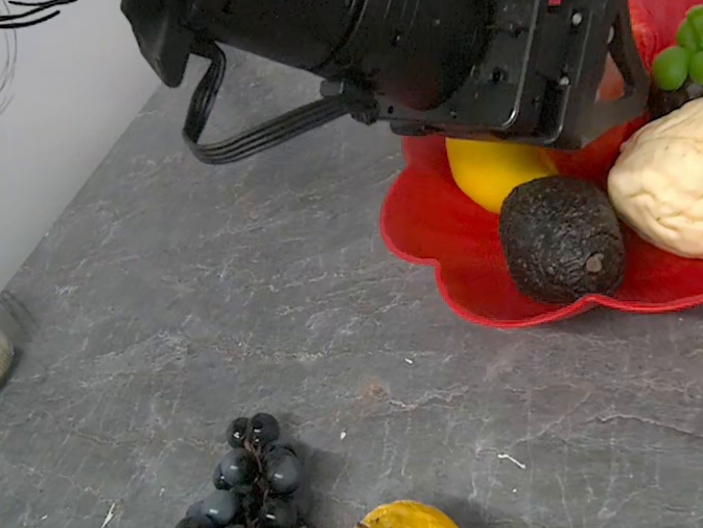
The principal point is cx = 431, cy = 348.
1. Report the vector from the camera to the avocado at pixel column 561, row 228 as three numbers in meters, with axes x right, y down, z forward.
(0.064, -0.053, 0.313)
